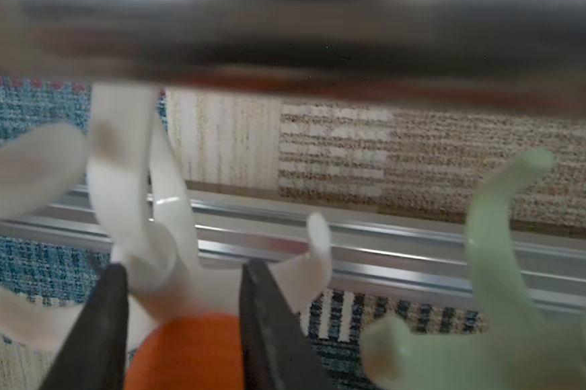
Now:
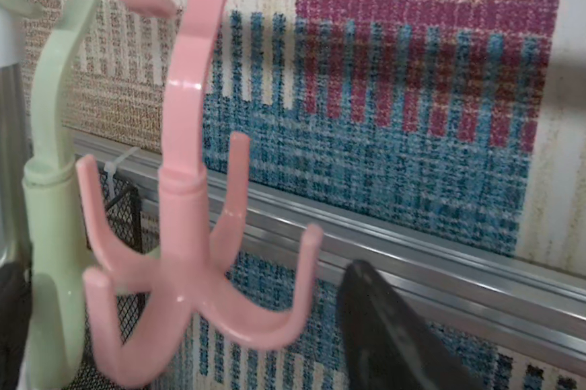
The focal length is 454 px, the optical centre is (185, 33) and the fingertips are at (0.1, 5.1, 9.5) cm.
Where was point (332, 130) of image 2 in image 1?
[19, 99]
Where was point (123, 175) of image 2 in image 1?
out of view
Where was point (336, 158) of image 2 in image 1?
[28, 123]
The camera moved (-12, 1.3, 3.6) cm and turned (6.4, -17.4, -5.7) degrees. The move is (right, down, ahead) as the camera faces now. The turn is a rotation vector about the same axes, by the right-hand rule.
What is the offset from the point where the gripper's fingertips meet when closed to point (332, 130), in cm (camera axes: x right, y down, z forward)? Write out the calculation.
Same point in image 1: (19, 99)
Lens distortion: small
Without the rotation = (19, 99) rotated by (-6.4, 17.4, 5.7) degrees = (154, 137)
Parallax in x = 154 − 332 = -178 px
Pixels from centre = 154 − 185 = -31 px
Depth = (focal length × move right − pixels from centre × move ahead) ÷ parallax = (454 × (-12) − (-31) × 3.6) ÷ (-178) = (-5448 − (-111.6)) ÷ (-178) = -5336.4 ÷ (-178) = 30.0 cm
Right of the camera ≈ 9.7 cm
Down from the camera ≈ 6.0 cm
Offset = (right, down, depth) − fingertips = (9.7, 6.0, 30.0) − (0.1, 5.1, 9.5) = (9.6, 0.9, 20.5) cm
Between the fingers? no
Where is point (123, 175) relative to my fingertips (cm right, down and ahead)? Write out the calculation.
Same point in image 1: out of view, so can't triangulate
Depth ≈ 34.3 cm
Right of the camera ≈ -4.7 cm
Down from the camera ≈ 10.0 cm
Offset = (right, down, depth) − fingertips = (-4.7, 10.0, 34.3) − (0.1, 5.1, 9.5) = (-4.8, 4.9, 24.8) cm
Between the fingers? no
